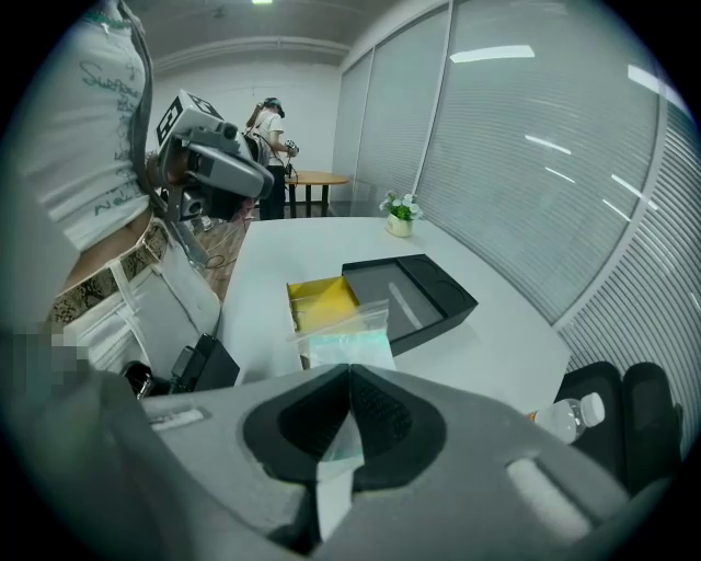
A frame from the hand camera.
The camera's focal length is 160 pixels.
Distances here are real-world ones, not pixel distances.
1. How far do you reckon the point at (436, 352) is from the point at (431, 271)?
About 198 mm.
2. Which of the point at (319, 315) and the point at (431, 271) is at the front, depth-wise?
The point at (319, 315).
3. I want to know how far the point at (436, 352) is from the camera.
About 308 mm.
